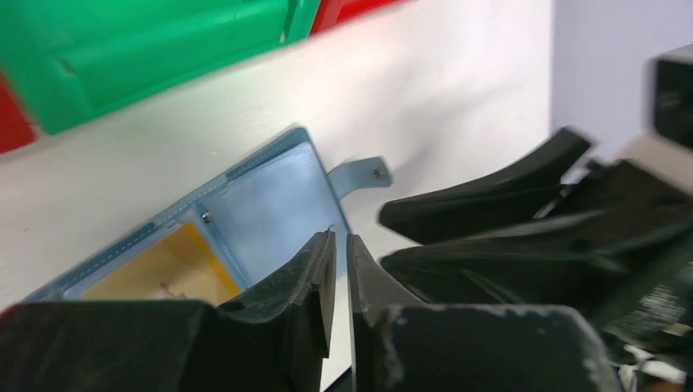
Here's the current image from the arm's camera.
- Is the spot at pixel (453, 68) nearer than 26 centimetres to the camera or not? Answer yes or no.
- No.
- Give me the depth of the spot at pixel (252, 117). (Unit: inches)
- Roughly 7.8 inches from the viewpoint.
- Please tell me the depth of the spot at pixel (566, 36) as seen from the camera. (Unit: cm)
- It's 52.3 centimetres away.
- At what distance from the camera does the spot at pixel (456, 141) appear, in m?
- Close to 0.361 metres.
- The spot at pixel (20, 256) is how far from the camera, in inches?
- Approximately 5.4 inches.
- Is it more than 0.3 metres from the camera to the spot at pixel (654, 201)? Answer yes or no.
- No.
